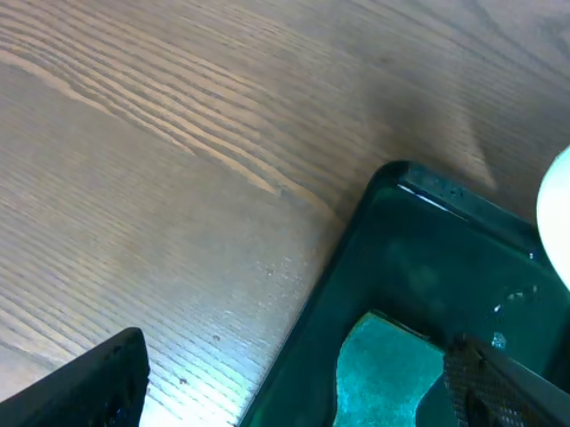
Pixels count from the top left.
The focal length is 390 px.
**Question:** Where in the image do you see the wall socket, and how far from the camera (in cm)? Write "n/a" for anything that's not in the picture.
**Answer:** n/a

**Question:** What distance is there between point (172, 387) and the green sponge at (390, 368)? Answer in cm. Write "n/a" for anything that's not in the picture.
**Answer:** approx. 16 cm

**Question:** Point to a rectangular dark green tray, then give the depth in cm. Write "n/a" for anything that's not in the picture.
**Answer:** (413, 260), 30 cm

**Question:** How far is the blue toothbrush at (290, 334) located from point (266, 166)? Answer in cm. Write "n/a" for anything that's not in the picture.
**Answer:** n/a

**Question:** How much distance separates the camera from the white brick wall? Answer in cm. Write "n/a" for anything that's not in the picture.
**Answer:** n/a

